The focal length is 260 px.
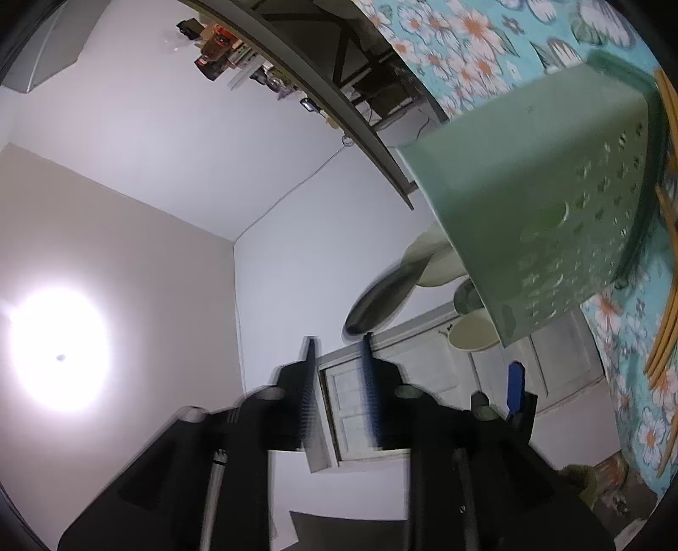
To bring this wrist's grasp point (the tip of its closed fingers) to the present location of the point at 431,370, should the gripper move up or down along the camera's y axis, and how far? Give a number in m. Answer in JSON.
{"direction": "down", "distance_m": 0.547}

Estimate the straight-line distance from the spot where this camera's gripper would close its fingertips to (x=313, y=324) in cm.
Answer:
181.2

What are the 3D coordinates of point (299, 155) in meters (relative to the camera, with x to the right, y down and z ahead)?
(-0.338, -1.142, 2.185)

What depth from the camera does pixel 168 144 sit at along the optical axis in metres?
1.673

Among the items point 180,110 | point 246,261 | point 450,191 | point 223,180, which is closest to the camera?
point 450,191

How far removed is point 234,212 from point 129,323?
1.589m

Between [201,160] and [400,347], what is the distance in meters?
2.270

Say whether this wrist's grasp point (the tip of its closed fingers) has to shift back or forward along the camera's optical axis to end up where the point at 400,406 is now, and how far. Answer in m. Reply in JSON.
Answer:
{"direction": "back", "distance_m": 0.052}

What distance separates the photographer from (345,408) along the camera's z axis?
1824 millimetres

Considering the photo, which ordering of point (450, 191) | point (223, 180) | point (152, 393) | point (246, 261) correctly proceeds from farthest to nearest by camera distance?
1. point (246, 261)
2. point (223, 180)
3. point (152, 393)
4. point (450, 191)

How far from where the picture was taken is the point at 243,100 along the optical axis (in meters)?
1.557

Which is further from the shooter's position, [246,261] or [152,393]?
[246,261]

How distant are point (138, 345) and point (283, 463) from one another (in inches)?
63.08

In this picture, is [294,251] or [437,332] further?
[294,251]

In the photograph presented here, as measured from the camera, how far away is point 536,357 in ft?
3.759

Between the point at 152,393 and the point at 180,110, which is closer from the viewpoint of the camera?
the point at 180,110

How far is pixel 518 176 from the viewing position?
63mm

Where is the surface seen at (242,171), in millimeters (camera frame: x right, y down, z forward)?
(-878, -1021, 2186)

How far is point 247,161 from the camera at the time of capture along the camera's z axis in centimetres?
209.4

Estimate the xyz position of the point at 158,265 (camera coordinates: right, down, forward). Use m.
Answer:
(-1.741, -0.140, 2.120)

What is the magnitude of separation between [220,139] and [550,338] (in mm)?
2794

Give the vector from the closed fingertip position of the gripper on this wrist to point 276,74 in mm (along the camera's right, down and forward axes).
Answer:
(-233, -828, 625)

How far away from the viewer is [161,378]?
1.725 meters

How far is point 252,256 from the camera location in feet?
8.796

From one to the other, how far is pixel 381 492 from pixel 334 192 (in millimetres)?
2373

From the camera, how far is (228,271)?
2.775 m

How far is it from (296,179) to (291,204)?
10.17 inches
